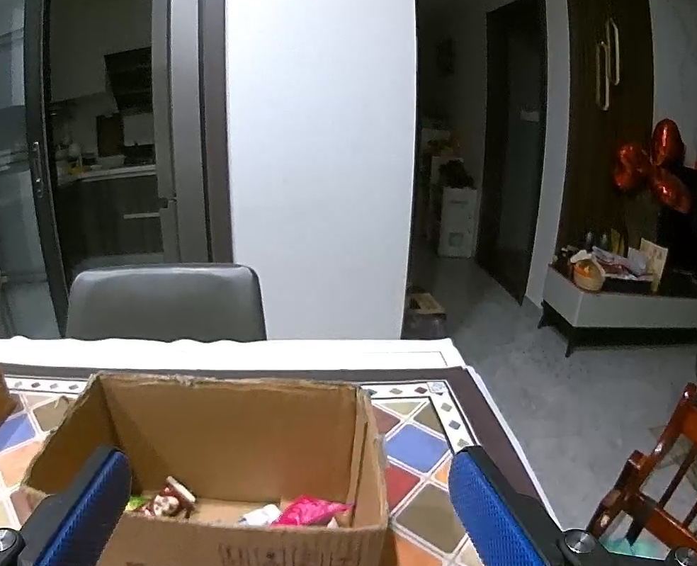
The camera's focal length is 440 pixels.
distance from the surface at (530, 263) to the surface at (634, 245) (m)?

0.71 metres

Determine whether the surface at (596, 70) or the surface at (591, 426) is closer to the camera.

The surface at (591, 426)

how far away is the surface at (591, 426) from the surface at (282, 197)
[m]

1.54 metres

